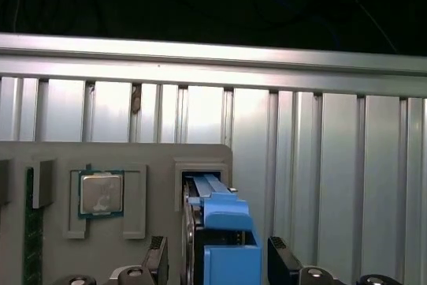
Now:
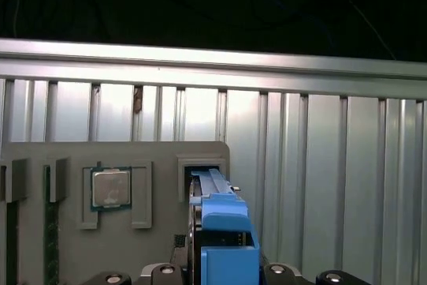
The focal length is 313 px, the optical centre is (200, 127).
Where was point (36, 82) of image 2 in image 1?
[25, 80]
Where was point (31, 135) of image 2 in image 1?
[20, 135]
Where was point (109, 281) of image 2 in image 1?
on the gripper
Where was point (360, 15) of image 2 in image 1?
[367, 15]
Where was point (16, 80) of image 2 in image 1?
[4, 78]
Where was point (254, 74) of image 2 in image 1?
[262, 71]
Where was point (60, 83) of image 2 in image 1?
[51, 80]
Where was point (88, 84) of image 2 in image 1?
[82, 82]
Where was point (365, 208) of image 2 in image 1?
[384, 218]
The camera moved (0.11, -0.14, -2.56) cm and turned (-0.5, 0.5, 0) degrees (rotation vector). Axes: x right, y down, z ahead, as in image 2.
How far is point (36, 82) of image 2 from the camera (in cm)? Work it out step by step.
Match in image 1: (25, 80)
Lens distortion: small
Corrected for the turn = (25, 80) rotated by (0.5, -0.5, 0) degrees = (21, 77)
Shift in x = 21 - 36 = -15 px
Pixels from centre = 21 - 200 = -179 px
Depth = (focal length * move right - pixels from centre * move ahead) / shift = (313 * 0.11 - (-179) * (-2.56)) / (-15) = (34.43 - 458.24) / (-15) = -423.81 / (-15) = 28.3 cm
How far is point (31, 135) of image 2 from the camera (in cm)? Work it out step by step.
Match in image 1: (20, 135)
Lens distortion: small
Corrected for the turn = (20, 135) rotated by (0.5, -0.5, 0) degrees = (16, 132)
Shift in x = 16 - 31 = -15 px
Pixels from centre = 16 - 200 = -184 px
Depth = (focal length * move right - pixels from centre * move ahead) / shift = (313 * 0.11 - (-184) * (-2.56)) / (-15) = (34.43 - 471.04) / (-15) = -436.61 / (-15) = 29.1 cm
